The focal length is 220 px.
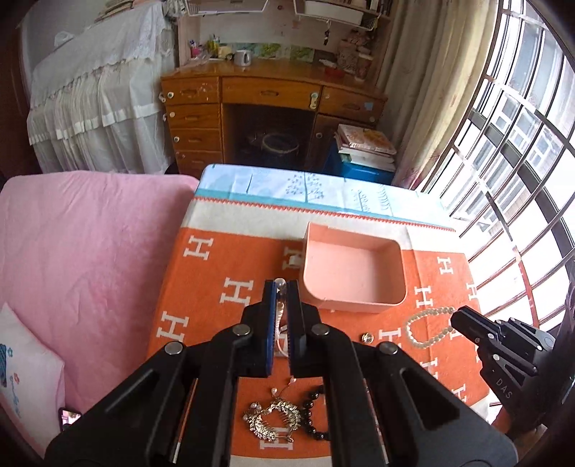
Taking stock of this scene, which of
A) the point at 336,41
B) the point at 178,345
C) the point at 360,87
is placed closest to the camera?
the point at 178,345

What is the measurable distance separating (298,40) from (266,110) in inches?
22.25

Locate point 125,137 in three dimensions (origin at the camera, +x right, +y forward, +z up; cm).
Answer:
(-94.5, 100.7, 52.9)

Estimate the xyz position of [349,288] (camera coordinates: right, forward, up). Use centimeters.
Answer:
(11.5, 35.4, -10.7)

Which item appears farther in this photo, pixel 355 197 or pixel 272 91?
pixel 272 91

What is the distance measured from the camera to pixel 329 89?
35.90 inches

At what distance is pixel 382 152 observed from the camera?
86.7 centimetres

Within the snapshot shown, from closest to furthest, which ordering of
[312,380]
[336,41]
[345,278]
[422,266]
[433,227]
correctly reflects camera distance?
1. [312,380]
2. [345,278]
3. [422,266]
4. [433,227]
5. [336,41]

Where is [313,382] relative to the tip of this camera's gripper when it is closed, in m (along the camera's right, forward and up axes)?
(0.045, 0.127, -0.192)

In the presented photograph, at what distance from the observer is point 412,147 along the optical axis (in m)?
0.73

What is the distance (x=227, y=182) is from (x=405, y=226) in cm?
42.5

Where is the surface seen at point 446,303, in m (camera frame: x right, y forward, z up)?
(0.340, 0.344, -0.161)

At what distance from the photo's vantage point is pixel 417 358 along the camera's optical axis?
27.8 cm

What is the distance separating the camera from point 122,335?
35.7cm

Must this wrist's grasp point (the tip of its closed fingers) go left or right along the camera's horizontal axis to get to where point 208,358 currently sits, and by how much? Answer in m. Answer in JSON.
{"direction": "left", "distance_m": 0.024}

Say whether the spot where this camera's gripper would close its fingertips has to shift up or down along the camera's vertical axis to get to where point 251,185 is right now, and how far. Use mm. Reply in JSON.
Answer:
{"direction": "up", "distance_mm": 124}

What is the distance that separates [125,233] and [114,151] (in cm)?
99.2

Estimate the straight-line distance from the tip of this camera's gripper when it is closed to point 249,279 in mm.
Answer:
233

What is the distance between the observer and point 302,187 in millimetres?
497

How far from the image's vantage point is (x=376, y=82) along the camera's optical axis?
40.46 inches

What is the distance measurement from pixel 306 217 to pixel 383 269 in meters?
0.18

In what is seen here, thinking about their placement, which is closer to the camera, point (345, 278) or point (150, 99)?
point (345, 278)

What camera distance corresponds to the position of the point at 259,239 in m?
0.40

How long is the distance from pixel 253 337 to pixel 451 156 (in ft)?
3.75

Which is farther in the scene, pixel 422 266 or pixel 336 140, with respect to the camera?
pixel 336 140

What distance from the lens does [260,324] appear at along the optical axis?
83 mm

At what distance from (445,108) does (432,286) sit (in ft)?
1.92
